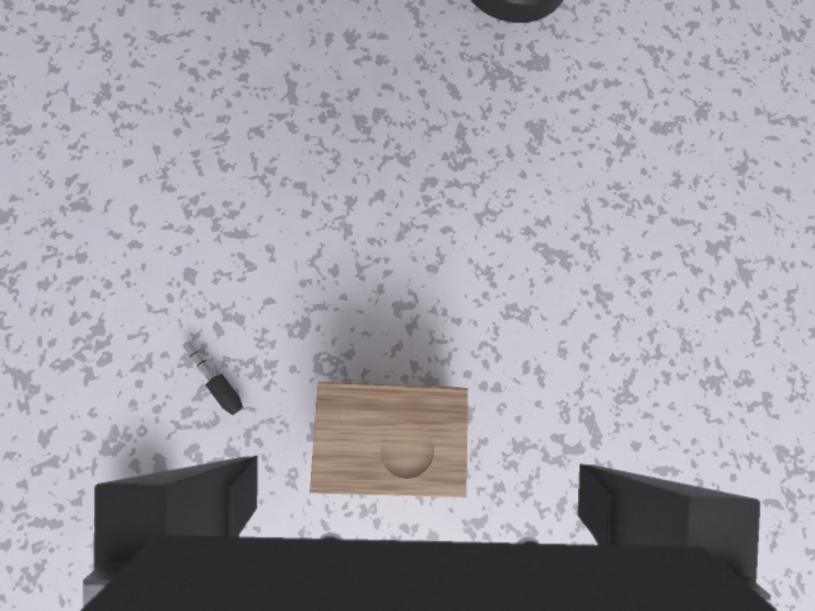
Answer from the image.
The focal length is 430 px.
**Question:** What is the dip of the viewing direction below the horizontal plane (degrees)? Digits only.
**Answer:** 80

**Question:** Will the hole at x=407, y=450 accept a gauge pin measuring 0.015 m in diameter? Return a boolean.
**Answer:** True

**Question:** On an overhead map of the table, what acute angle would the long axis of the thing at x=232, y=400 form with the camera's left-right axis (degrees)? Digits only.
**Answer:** 51

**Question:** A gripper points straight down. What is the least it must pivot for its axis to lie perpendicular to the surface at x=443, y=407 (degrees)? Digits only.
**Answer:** 0

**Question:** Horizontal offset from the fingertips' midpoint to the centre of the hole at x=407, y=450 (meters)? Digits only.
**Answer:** 0.005

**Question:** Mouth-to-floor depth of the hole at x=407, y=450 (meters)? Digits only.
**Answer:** 0.003

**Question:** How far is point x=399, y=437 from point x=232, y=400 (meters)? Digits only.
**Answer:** 0.114

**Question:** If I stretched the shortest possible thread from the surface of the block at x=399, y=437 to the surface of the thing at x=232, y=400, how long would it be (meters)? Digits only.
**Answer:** 0.054

